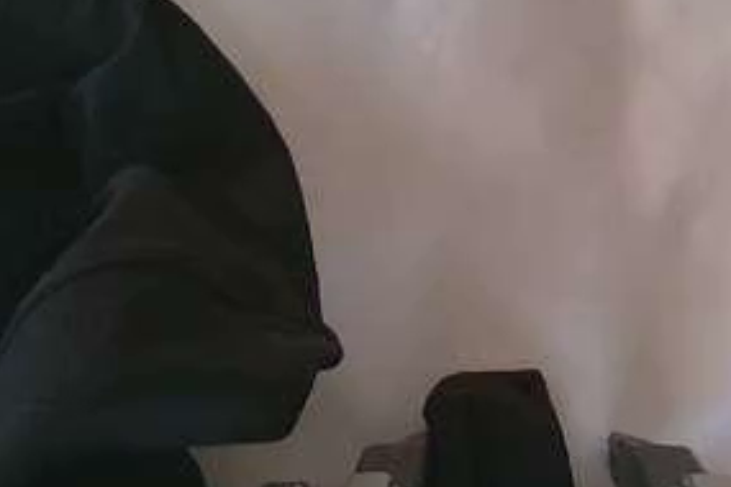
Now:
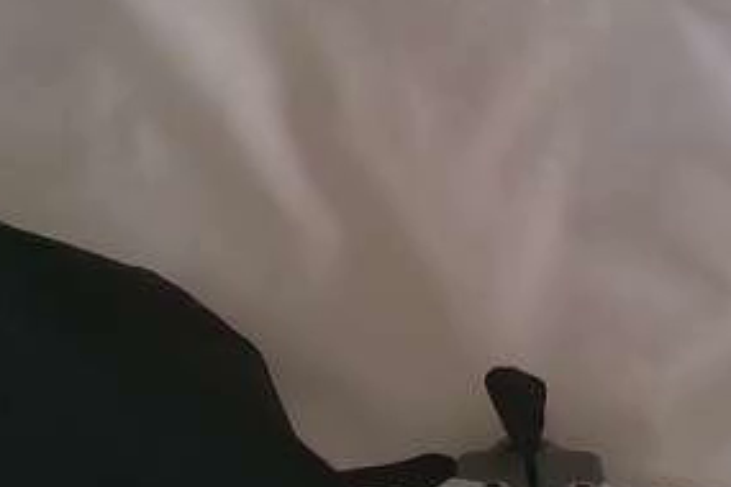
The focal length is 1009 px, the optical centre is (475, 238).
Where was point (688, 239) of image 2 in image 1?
out of view
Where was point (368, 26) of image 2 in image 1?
out of view
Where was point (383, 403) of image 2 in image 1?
out of view
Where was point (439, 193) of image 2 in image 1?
out of view
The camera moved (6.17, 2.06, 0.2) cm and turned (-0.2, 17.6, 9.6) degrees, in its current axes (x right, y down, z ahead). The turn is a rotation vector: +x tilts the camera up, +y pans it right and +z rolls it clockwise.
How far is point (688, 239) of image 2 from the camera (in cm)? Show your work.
Same point in image 1: out of view, so can't triangulate
Estimated depth ≈ 25.7 cm
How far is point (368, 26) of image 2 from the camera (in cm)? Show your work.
Same point in image 1: out of view, so can't triangulate
Estimated depth ≈ 29.5 cm
